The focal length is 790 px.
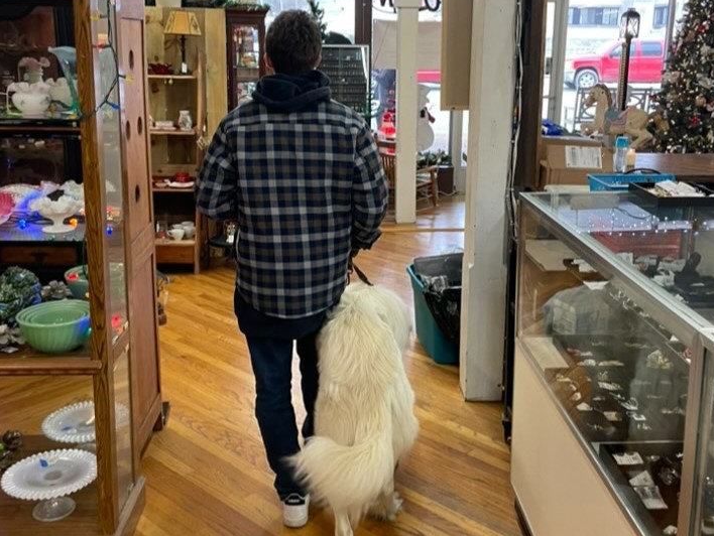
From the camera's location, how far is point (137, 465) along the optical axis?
101 inches

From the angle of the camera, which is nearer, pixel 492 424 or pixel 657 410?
pixel 657 410

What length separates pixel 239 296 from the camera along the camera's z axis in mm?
2388

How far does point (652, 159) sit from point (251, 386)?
2.15 m

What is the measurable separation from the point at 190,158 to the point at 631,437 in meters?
4.52

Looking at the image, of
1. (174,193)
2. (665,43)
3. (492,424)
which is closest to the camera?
(492,424)

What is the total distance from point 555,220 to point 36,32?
5.40 ft

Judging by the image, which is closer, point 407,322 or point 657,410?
point 657,410

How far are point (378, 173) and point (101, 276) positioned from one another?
32.6 inches

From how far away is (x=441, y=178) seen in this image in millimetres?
8392

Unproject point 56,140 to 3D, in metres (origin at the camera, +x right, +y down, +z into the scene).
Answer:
(-0.99, -0.42, 2.62)

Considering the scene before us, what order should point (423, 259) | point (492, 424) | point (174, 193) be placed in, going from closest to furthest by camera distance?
point (492, 424) < point (423, 259) < point (174, 193)

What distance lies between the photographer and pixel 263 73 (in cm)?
588

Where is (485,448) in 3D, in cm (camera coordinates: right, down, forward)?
(49, 69, 300)

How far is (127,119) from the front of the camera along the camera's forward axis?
2661mm

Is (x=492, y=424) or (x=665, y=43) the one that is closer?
(x=492, y=424)

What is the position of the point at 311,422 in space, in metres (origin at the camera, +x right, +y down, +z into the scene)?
(-0.15, 0.51, 2.58)

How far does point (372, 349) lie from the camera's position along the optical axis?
7.31ft

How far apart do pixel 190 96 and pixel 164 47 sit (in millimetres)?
373

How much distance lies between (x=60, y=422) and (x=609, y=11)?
25.3 ft

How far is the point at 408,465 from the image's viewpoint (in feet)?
9.45

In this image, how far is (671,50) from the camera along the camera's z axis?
273 inches

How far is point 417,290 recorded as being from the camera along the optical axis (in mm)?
3926
